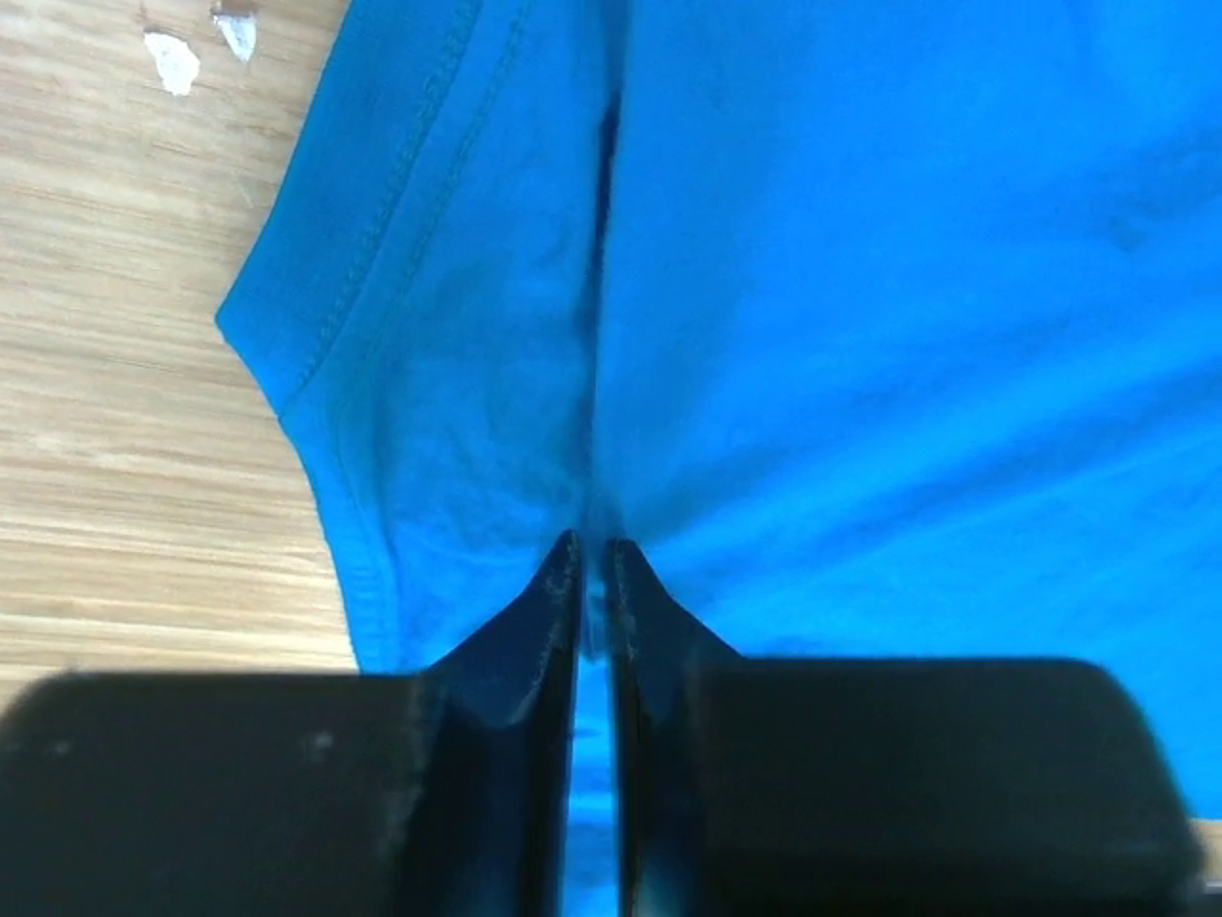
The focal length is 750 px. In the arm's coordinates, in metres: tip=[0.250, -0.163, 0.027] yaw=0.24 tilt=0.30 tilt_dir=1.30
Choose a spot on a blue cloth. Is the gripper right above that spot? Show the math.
Blue cloth: at (825, 300)
Going straight down, the gripper lands at: (588, 522)
Error right in the picture: about 0.045 m
Error up in the picture: about 0.046 m
Picture right, in the arm's axes = (cos(yaw), sin(yaw)) = (cos(0.24), sin(0.24)) = (0.971, 0.238)
Picture up, in the arm's axes = (-sin(yaw), cos(yaw)) = (-0.238, 0.971)
Move = error right * picture right + error up * picture up = 0.045 * (0.971, 0.238) + 0.046 * (-0.238, 0.971) = (0.033, 0.055) m
New position = tip + move = (0.250, -0.163) + (0.033, 0.055) = (0.283, -0.108) m
Distance to move = sqrt(0.033^2 + 0.055^2) = 0.064 m
Lined up (within 0.02 m)? 0.064 >= 0.02, so no
